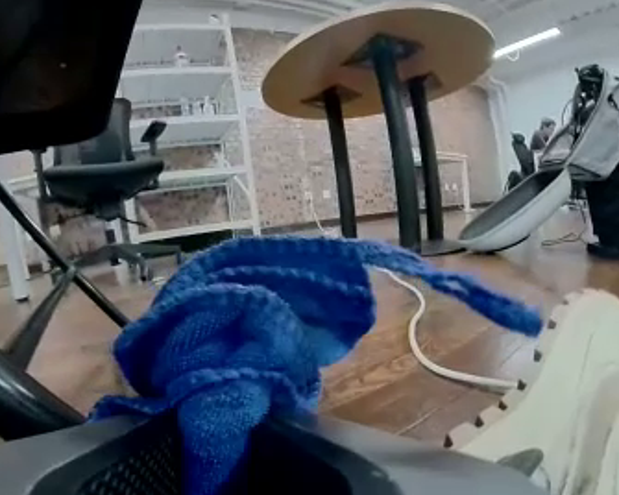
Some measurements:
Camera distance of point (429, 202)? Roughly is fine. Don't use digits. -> Four feet.
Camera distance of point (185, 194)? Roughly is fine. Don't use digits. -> Eight feet.
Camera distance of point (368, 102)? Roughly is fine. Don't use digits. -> Five feet.
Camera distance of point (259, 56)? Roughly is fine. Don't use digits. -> Nine feet.
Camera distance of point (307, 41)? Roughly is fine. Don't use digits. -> Three feet.
